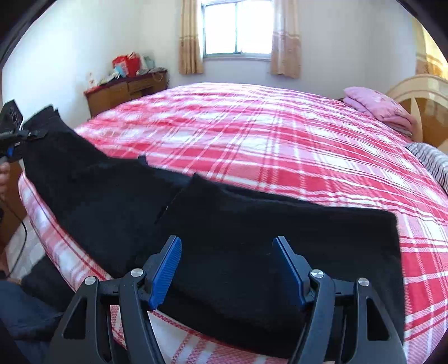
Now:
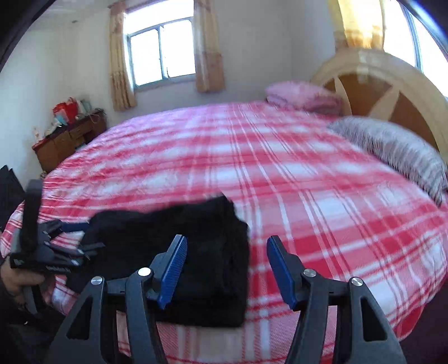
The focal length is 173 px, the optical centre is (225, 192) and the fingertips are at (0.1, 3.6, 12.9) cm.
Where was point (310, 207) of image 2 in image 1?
[424, 227]
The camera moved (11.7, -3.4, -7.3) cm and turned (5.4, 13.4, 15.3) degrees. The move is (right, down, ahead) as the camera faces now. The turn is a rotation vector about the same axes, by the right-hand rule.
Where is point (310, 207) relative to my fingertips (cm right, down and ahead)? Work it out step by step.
Same point in image 1: (424, 227)
Lens distortion: too large to triangulate
Estimated depth ≈ 24.3 cm
Right of the camera ≈ 13.3 cm
Down from the camera ≈ 2.2 cm
From the fingertips = (right, down, depth) - fingertips = (13.3, 2.2, 24.3) - (0.1, 3.6, 12.9) = (13.2, -1.4, 11.4) cm
Between the fingers? no
